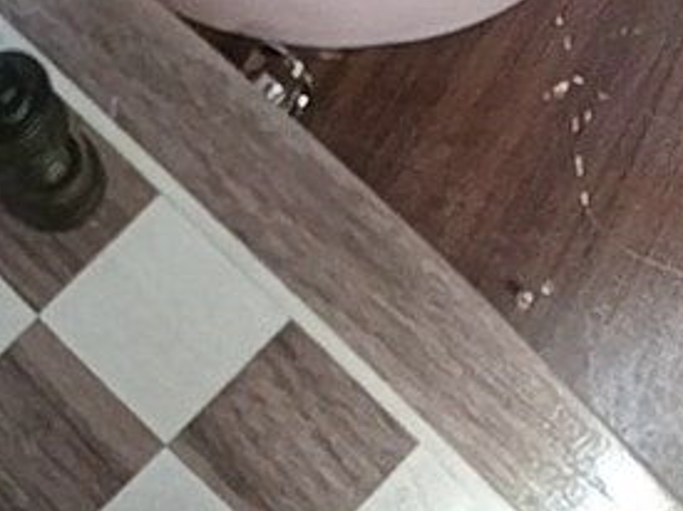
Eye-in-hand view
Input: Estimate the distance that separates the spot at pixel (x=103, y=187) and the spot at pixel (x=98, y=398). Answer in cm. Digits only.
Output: 3.6
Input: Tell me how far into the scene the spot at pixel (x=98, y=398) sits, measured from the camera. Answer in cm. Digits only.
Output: 13.2
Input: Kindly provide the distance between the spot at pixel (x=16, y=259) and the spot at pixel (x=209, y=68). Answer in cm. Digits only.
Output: 4.8
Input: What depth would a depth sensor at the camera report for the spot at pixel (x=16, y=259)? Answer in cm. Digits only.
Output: 13.5
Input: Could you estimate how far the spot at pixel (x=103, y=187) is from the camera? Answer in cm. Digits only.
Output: 13.7
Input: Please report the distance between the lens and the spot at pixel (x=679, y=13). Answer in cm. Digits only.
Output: 19.2
